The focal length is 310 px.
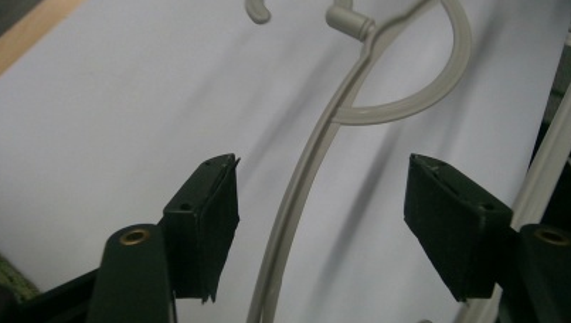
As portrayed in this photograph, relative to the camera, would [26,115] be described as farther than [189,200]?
Yes

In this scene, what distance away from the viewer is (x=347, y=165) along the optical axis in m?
0.240

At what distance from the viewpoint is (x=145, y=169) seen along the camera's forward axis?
10.31 inches

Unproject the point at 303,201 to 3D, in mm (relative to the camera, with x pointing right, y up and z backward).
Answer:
(14, -30, -232)

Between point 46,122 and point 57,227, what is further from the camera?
point 46,122

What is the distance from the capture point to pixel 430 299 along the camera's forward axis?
0.195 m

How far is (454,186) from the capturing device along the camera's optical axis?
0.079 m

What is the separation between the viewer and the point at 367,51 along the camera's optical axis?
0.927ft

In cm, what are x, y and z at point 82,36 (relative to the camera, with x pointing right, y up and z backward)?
(-22.7, 14.0, -34.4)

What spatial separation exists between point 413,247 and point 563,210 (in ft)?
0.431

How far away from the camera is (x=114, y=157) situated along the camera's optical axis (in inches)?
10.67

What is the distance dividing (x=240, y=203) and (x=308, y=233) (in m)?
0.057

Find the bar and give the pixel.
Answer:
[308,180]

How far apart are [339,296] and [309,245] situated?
0.126ft

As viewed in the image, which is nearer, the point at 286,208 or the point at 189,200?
the point at 189,200

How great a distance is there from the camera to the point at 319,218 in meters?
0.226

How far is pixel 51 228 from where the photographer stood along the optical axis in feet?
0.823

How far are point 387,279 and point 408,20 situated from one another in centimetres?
24.0
